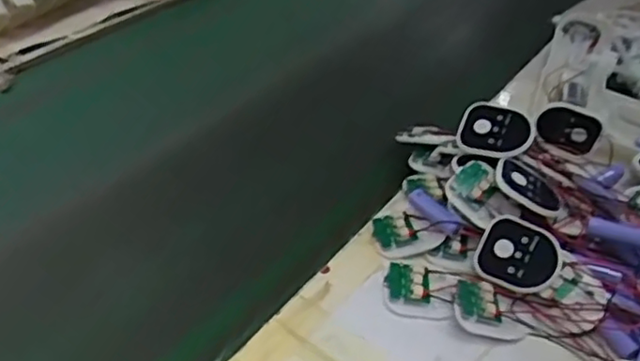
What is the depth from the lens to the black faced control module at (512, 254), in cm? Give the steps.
Edge pixels: (480, 238), (559, 273)
True span across the view ≈ 6.1 cm
Span in the image = sqrt((559 - 480)^2 + (273 - 238)^2) = 86 px
Focal length ≈ 670 px
Depth = focal length * true span / span in the image = 670 * 6.1 / 86 = 47.5 cm
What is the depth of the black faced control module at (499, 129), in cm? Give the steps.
Edge pixels: (456, 132), (534, 132)
True span across the view ≈ 6.2 cm
Span in the image = 534 - 456 = 78 px
Depth = focal length * true span / span in the image = 670 * 6.2 / 78 = 53.3 cm
